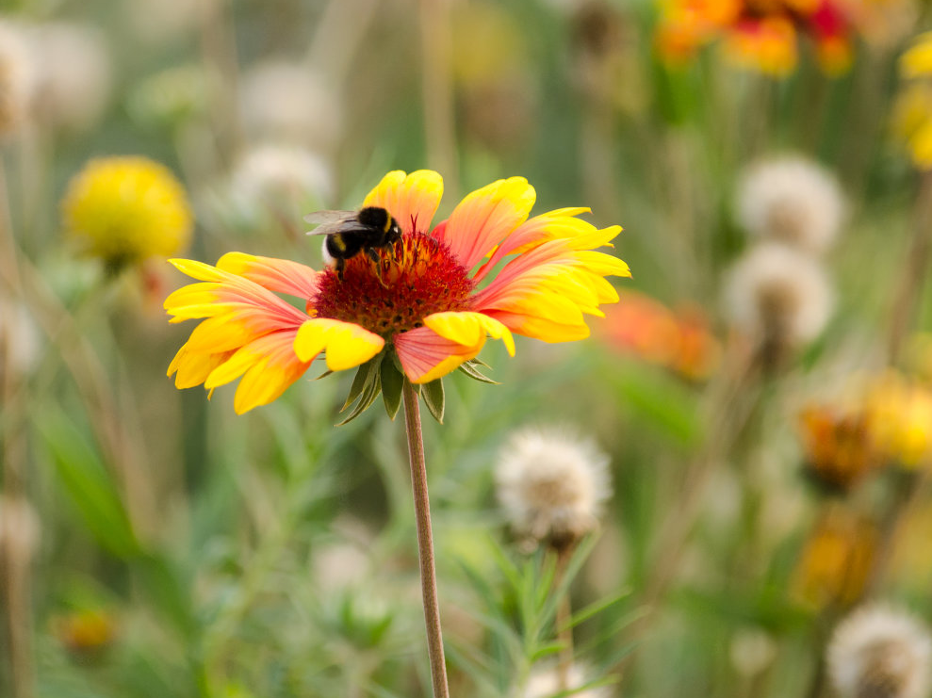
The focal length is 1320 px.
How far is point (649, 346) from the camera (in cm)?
40.1
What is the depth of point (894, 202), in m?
0.431
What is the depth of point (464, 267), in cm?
23.0
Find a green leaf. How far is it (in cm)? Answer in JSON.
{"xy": [87, 483], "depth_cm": 29.5}
